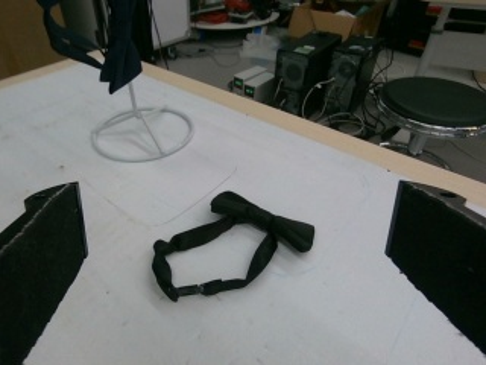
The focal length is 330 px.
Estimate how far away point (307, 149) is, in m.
0.408
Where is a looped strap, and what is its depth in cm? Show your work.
Location: (295, 231)
Opposite edges: (157, 282), (275, 216)
Size in the image = √((275 - 157)² + (282 - 216)²) = 135 px
True size ≈ 11.9 cm
Depth = focal length × true size / size in the image = 330 × 11.9 / 135 = 29.1 cm
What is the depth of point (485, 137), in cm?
160.0
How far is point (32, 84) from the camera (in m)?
0.598
